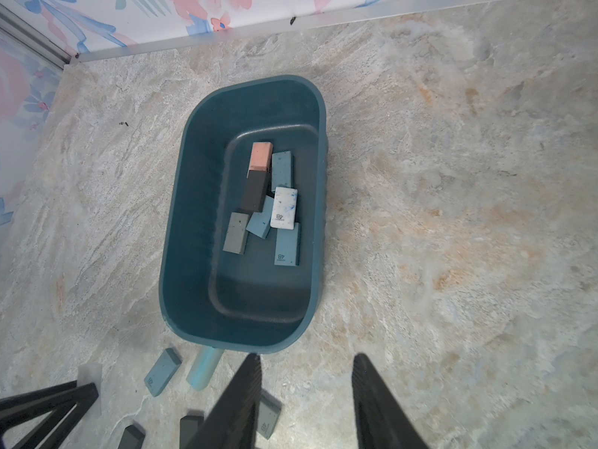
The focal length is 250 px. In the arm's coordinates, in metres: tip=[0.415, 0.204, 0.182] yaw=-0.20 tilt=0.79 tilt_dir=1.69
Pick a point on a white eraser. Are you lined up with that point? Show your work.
White eraser: at (286, 195)
Going straight down, the gripper lands at: (360, 327)
Gap right in the picture ≈ -0.073 m
Gap up in the picture ≈ 0.127 m
Picture right, in the arm's axes = (cos(yaw), sin(yaw)) = (cos(-0.20), sin(-0.20)) = (0.980, -0.199)
Picture up, in the arm's axes = (-sin(yaw), cos(yaw)) = (0.199, 0.980)
Move = gap right × picture right + gap up × picture up = -0.073 × (0.980, -0.199) + 0.127 × (0.199, 0.980) = (-0.046, 0.139) m
New position = tip + move = (0.415, 0.204) + (-0.046, 0.139) = (0.369, 0.343) m
Length of the move = √((-0.046)² + 0.139²) = 0.146 m
Lined up (within 0.02 m)? 0.146 ≥ 0.02, so no
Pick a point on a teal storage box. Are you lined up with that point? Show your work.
Teal storage box: at (239, 303)
Going straight down, the gripper lands at: (360, 327)
Gap right in the picture ≈ -0.136 m
Gap up in the picture ≈ 0.019 m
Picture right, in the arm's axes = (cos(yaw), sin(yaw)) = (cos(-0.20), sin(-0.20)) = (0.980, -0.199)
Picture up, in the arm's axes = (-sin(yaw), cos(yaw)) = (0.199, 0.980)
Move = gap right × picture right + gap up × picture up = -0.136 × (0.980, -0.199) + 0.019 × (0.199, 0.980) = (-0.129, 0.046) m
New position = tip + move = (0.415, 0.204) + (-0.129, 0.046) = (0.286, 0.250) m
Length of the move = √((-0.129)² + 0.046²) = 0.137 m
Lined up (within 0.02 m)? 0.137 ≥ 0.02, so no
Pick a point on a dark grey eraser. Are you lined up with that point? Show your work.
Dark grey eraser: at (191, 421)
Going straight down, the gripper lands at: (360, 327)
Gap right in the picture ≈ -0.183 m
Gap up in the picture ≈ -0.095 m
Picture right, in the arm's axes = (cos(yaw), sin(yaw)) = (cos(-0.20), sin(-0.20)) = (0.980, -0.199)
Picture up, in the arm's axes = (-sin(yaw), cos(yaw)) = (0.199, 0.980)
Move = gap right × picture right + gap up × picture up = -0.183 × (0.980, -0.199) + (-0.095) × (0.199, 0.980) = (-0.198, -0.057) m
New position = tip + move = (0.415, 0.204) + (-0.198, -0.057) = (0.217, 0.147) m
Length of the move = √((-0.198)² + (-0.057)²) = 0.206 m
Lined up (within 0.02 m)? 0.206 ≥ 0.02, so no
